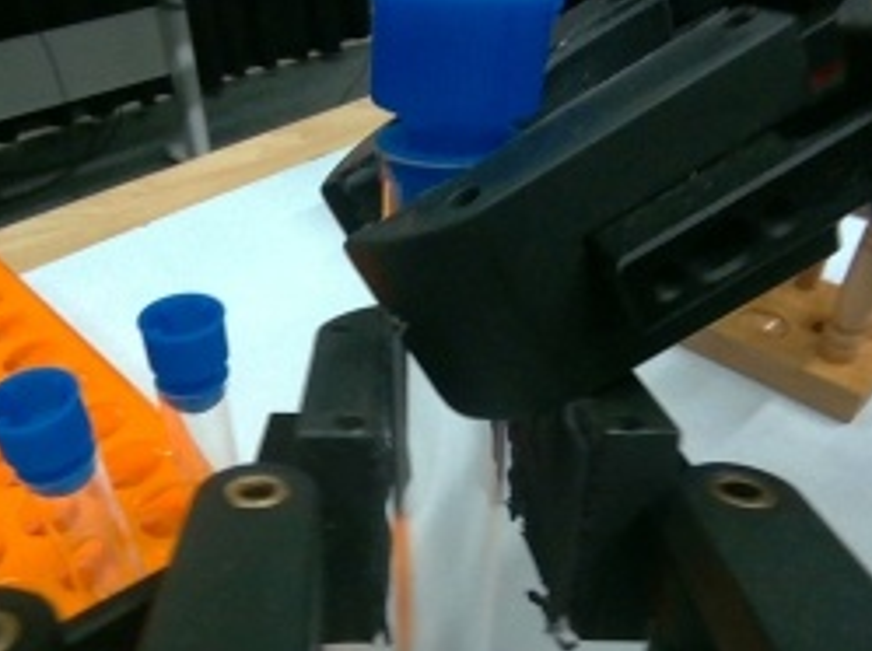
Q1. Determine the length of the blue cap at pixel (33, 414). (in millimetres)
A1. 22mm

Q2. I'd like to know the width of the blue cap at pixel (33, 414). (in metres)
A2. 0.015m

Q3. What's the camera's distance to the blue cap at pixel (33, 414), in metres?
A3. 0.129m

